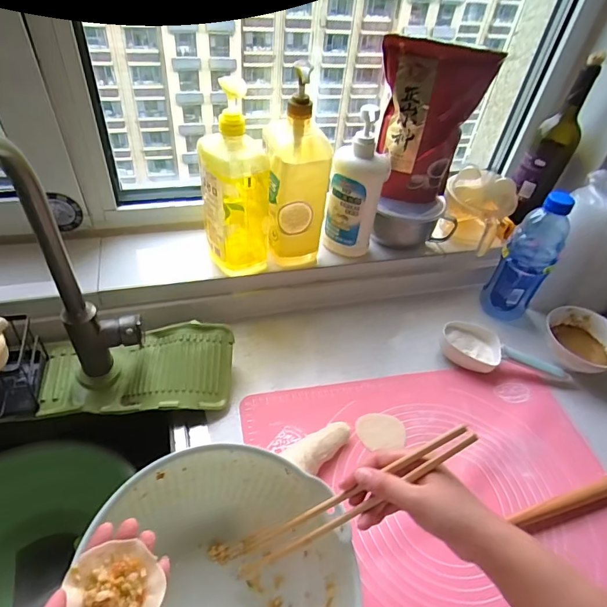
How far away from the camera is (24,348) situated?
59.0cm

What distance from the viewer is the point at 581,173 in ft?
2.536

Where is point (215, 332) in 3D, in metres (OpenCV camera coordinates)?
(-0.130, 0.042, 0.647)

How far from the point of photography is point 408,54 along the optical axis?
644 mm

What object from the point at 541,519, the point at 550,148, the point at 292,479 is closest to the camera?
the point at 292,479

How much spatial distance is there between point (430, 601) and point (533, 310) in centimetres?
54.6

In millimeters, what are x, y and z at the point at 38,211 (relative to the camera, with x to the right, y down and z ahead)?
(-270, -94, 448)

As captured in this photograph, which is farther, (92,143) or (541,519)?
(92,143)

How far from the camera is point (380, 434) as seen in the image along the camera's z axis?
0.630 meters

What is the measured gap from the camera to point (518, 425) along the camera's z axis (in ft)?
2.193

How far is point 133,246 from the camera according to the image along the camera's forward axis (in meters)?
0.827

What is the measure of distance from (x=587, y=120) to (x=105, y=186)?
82.4 cm

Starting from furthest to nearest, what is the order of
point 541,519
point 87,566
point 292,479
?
point 541,519, point 292,479, point 87,566

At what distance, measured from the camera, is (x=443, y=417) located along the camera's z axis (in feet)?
2.193

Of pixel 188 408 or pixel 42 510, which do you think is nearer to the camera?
pixel 188 408

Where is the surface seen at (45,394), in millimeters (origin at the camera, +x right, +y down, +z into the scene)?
(-364, 128, 622)

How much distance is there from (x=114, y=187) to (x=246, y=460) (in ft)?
1.699

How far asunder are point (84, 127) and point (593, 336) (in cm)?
89.2

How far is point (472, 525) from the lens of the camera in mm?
356

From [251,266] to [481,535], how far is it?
511 millimetres

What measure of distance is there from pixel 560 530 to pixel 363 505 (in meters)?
0.319

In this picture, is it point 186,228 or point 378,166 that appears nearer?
point 378,166

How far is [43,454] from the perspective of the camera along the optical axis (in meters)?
0.696
